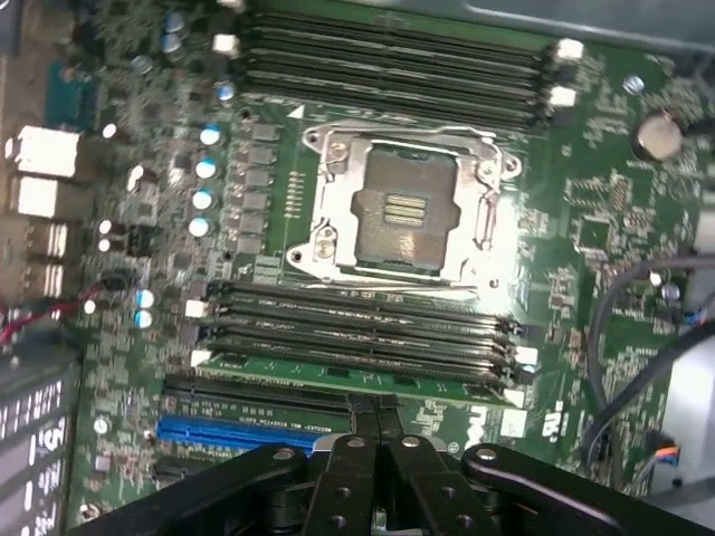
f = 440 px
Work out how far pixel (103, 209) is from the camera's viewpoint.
8.1 in

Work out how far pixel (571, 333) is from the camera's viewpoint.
8.4 in

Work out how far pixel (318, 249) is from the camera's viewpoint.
7.9 in

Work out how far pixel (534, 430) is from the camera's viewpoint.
8.6 in

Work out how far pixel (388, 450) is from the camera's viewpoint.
4.2 in

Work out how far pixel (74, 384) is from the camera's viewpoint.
8.2 in

